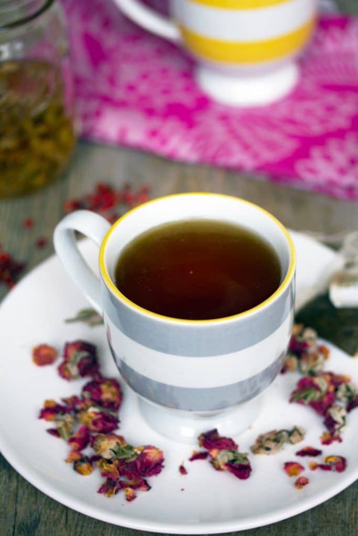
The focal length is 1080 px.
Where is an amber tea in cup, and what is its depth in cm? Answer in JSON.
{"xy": [198, 269], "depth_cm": 48.3}
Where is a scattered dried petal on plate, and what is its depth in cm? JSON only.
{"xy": [277, 440], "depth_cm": 48.7}
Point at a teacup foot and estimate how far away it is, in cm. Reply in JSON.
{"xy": [199, 421], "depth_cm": 49.5}
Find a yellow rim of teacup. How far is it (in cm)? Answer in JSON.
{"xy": [183, 320], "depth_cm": 43.9}
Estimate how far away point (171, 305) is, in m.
0.463
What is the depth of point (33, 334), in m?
0.550
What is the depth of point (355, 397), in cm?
50.8
